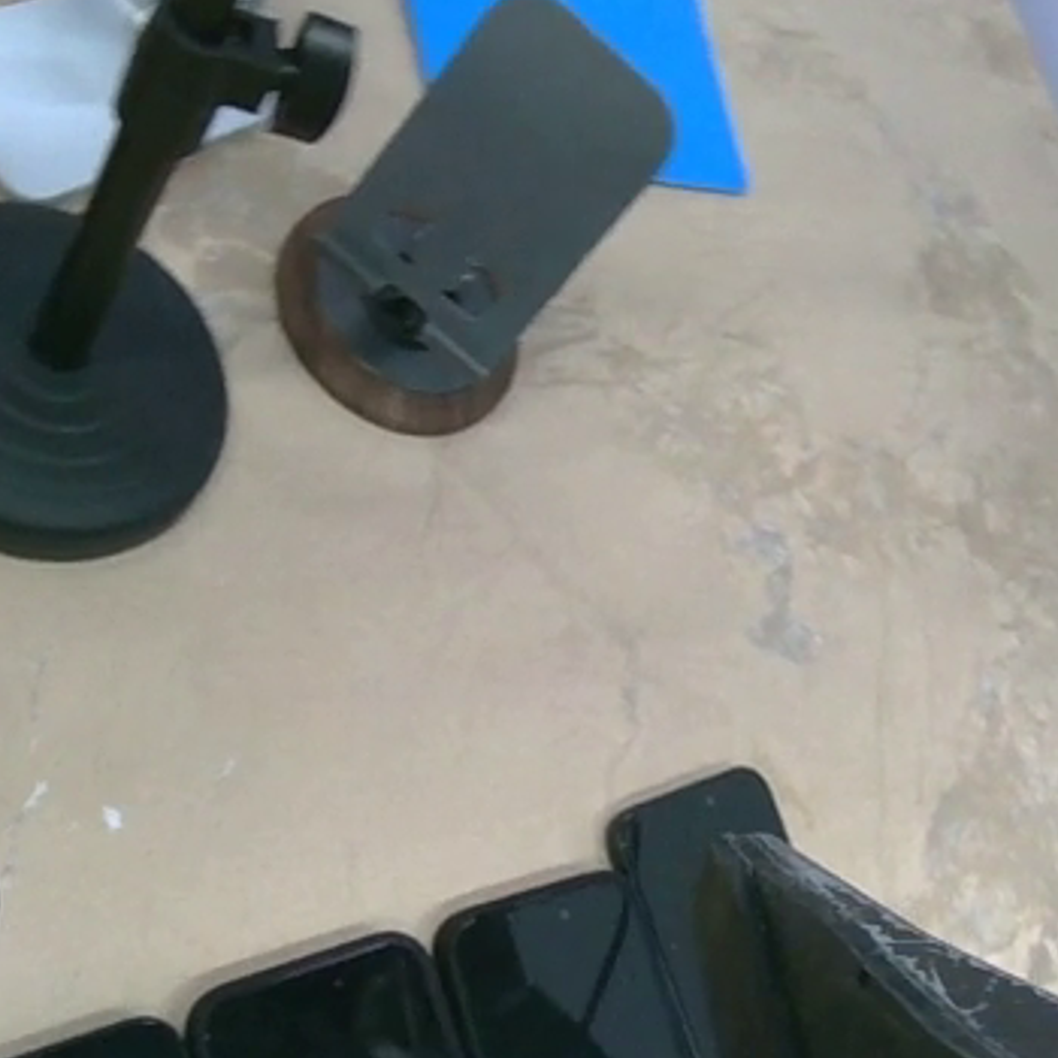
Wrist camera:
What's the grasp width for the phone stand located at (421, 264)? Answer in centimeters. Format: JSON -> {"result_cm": 6.6}
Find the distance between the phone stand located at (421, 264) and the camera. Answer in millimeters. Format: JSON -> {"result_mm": 399}
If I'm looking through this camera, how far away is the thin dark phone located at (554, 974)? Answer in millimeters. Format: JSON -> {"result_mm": 398}
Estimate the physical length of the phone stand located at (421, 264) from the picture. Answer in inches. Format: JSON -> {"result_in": 5.4}
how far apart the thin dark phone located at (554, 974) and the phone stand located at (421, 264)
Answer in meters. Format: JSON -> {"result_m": 0.222}
